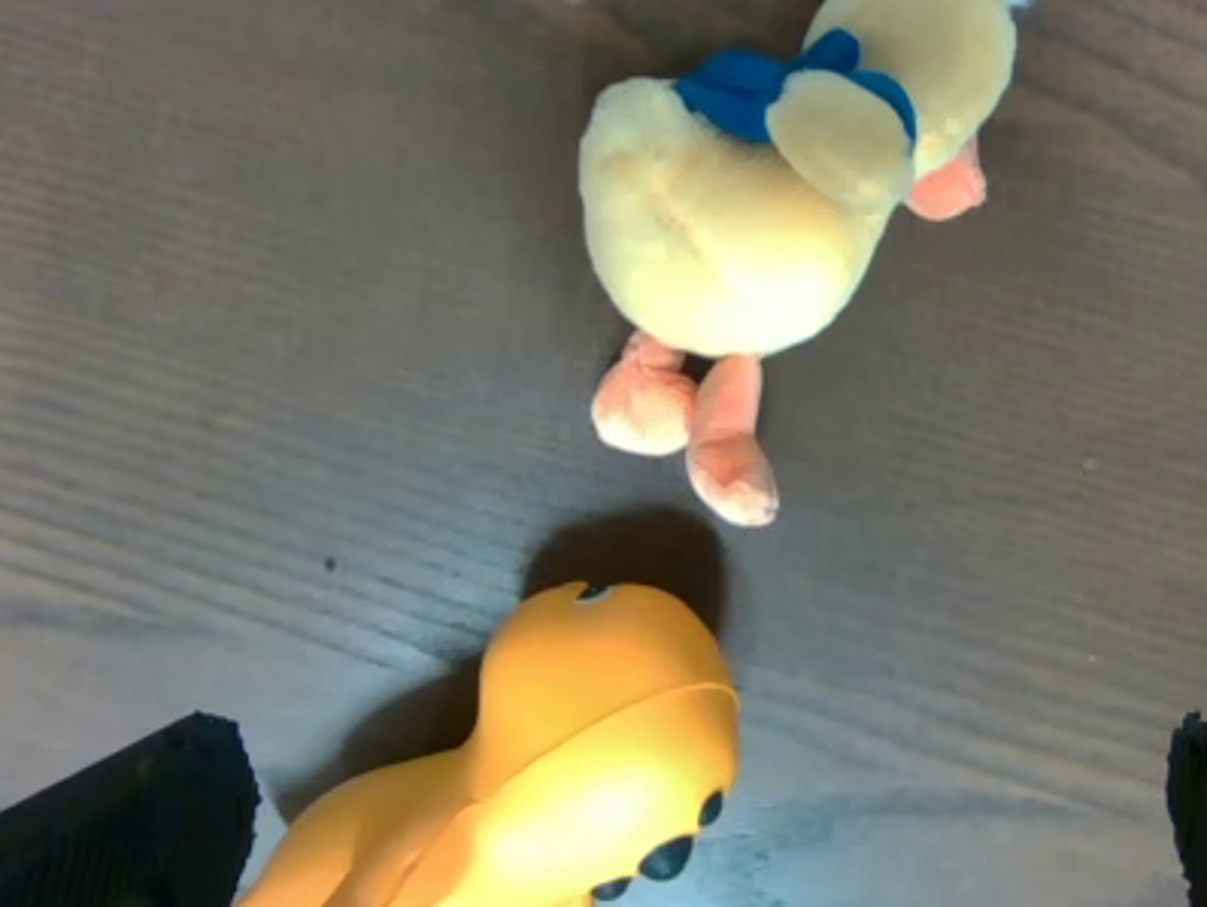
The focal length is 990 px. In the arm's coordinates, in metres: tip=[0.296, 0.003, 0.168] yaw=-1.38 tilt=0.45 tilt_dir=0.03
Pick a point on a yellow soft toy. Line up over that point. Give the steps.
Yellow soft toy: at (759, 159)
Going straight down, the gripper lands at: (648, 536)
Error right in the image ≈ 0.021 m
Error up in the image ≈ 0.088 m
Image right, in the arm's axes = (cos(yaw), sin(yaw)) = (cos(-1.38), sin(-1.38)) = (0.190, -0.982)
Image up, in the arm's axes = (-sin(yaw), cos(yaw)) = (0.982, 0.190)
Move = error right * image right + error up * image up = 0.021 * (0.190, -0.982) + 0.088 * (0.982, 0.190) = (0.090, -0.004) m
Target = tip + move = (0.296, 0.003) + (0.090, -0.004) = (0.386, -0.001) m
Distance to move = sqrt(0.090^2 + (-0.004)^2) = 0.090 m
Lined up to begin with (within 0.02 m)? 0.090 >= 0.02, so no
